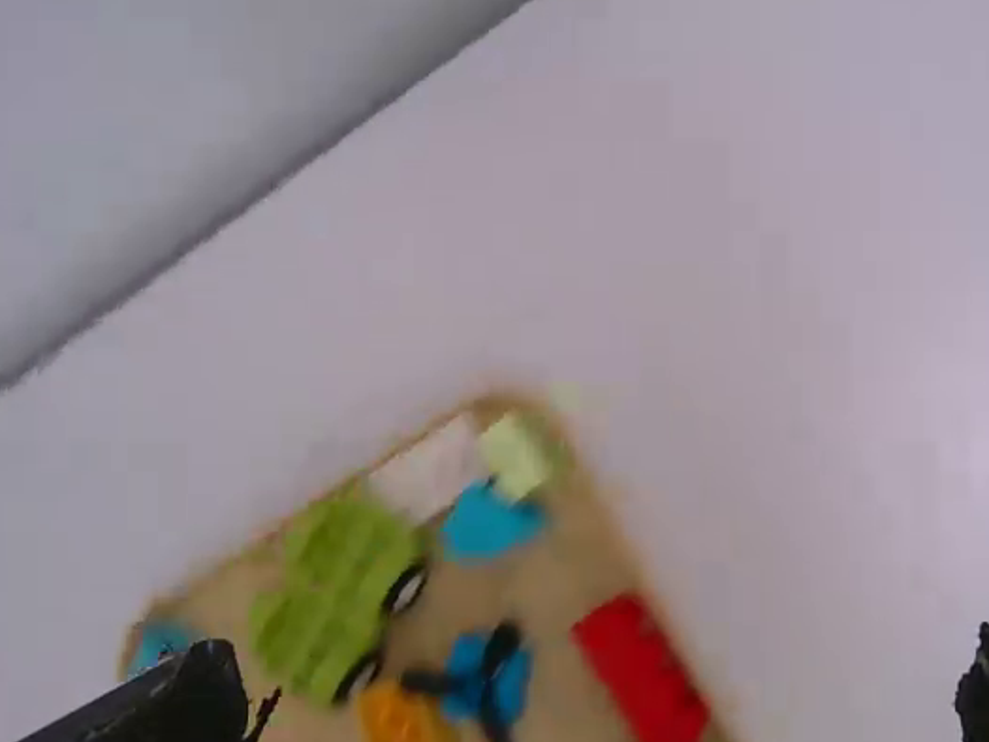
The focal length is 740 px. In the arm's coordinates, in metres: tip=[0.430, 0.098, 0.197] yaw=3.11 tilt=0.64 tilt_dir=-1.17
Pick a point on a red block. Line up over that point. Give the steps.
Red block: pixel (627, 650)
Spot straight below the gripper: (757, 560)
Offset right in the picture ≈ -0.048 m
Offset up in the picture ≈ -0.034 m
Picture right, in the arm's axes = (cos(yaw), sin(yaw)) = (cos(3.11), sin(3.11)) = (-1.000, 0.032)
Picture up, in the arm's axes = (-sin(yaw), cos(yaw)) = (-0.032, -1.000)
Move = offset right * picture right + offset up * picture up = -0.048 * (-1.000, 0.032) + (-0.034) * (-0.032, -1.000) = (0.049, 0.032) m
Goal = tip + move = (0.430, 0.098) + (0.049, 0.032) = (0.479, 0.130) m
Distance to move = sqrt(0.049^2 + 0.032^2) = 0.059 m
Lined up before the move (within 0.02 m)? 0.059 >= 0.02, so no
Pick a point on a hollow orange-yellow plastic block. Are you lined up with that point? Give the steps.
Hollow orange-yellow plastic block: pixel (410, 739)
Spot straight below the gripper: (757, 560)
Offset right in the picture ≈ -0.146 m
Offset up in the picture ≈ -0.076 m
Picture right, in the arm's axes = (cos(yaw), sin(yaw)) = (cos(3.11), sin(3.11)) = (-1.000, 0.032)
Picture up, in the arm's axes = (-sin(yaw), cos(yaw)) = (-0.032, -1.000)
Move = offset right * picture right + offset up * picture up = -0.146 * (-1.000, 0.032) + (-0.076) * (-0.032, -1.000) = (0.148, 0.071) m
Goal = tip + move = (0.430, 0.098) + (0.148, 0.071) = (0.578, 0.169) m
Distance to move = sqrt(0.148^2 + 0.071^2) = 0.164 m
Lined up (within 0.02 m)? 0.164 >= 0.02, so no
